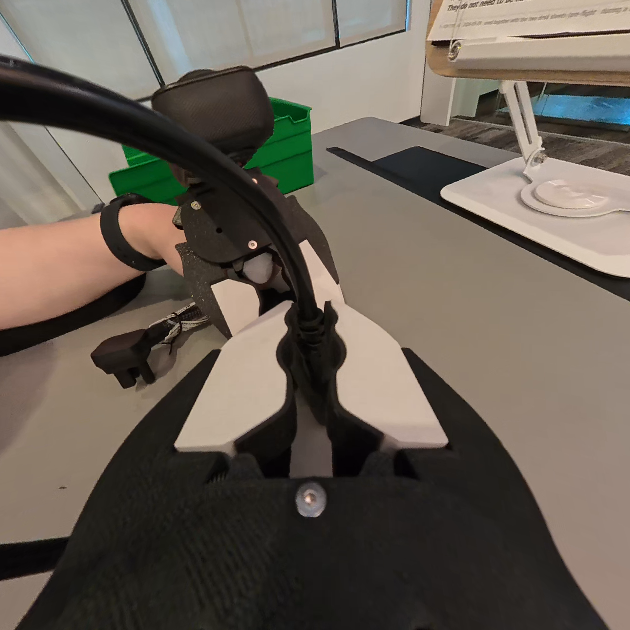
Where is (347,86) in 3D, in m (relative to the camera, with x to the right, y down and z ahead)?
(0.313, -2.192, 2.531)

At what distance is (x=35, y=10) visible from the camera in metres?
1.677

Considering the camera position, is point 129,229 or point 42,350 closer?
point 129,229

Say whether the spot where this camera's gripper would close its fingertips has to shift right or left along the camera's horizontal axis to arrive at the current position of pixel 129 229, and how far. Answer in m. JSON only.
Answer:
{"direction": "left", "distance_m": 0.156}

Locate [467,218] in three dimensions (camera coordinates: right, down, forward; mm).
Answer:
(176, -111, 305)

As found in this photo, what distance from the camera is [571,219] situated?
26.5 centimetres

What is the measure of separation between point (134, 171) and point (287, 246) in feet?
1.152

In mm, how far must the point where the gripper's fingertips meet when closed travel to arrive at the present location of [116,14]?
2958

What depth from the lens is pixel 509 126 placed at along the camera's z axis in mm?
2420

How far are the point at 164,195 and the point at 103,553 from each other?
41.6cm

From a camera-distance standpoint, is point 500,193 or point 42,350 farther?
point 500,193

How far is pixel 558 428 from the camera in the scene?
0.152m

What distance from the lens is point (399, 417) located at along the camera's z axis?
0.070 metres

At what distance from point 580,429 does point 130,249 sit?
0.346m

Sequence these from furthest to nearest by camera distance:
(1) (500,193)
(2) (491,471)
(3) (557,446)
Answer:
(1) (500,193) → (3) (557,446) → (2) (491,471)

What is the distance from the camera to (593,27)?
0.170m

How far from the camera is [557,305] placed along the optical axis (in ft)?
0.678

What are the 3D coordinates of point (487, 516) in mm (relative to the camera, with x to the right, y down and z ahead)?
(33, 39, 51)

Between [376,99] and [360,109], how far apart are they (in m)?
0.190

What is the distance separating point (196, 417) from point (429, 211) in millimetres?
350

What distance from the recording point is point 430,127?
2818mm

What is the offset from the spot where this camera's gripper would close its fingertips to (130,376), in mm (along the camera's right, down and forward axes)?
(-151, 57, 73)

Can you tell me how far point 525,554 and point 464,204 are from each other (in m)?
0.354

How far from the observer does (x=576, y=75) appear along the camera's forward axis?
184 millimetres

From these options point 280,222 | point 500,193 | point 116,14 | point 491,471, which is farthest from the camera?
point 116,14

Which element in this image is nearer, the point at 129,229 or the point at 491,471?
the point at 491,471

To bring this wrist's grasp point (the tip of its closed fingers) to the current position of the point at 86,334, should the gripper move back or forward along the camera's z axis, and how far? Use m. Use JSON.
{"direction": "forward", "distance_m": 0.140}
